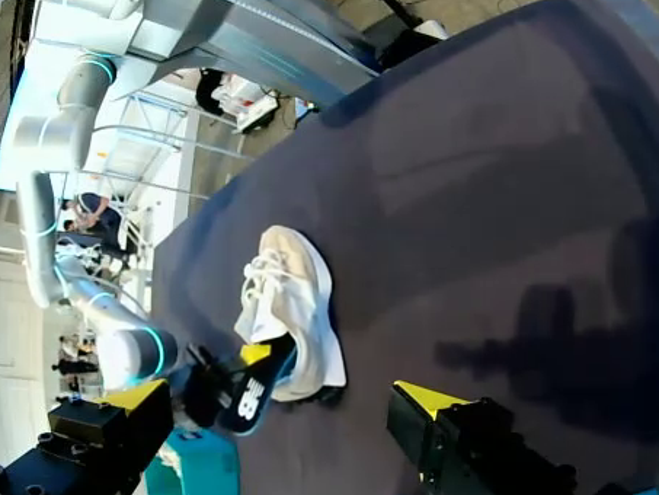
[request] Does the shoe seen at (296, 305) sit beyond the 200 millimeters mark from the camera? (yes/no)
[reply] yes
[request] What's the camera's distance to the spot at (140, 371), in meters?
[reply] I'd say 0.408 meters.
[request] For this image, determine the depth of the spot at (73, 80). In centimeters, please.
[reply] Somewhere near 41.6 centimeters.
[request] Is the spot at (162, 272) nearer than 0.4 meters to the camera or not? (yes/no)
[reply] no
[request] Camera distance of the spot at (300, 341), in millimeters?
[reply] Around 395 millimeters.
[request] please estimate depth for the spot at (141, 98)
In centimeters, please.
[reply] The camera is 261.1 centimeters from the spot at (141, 98).
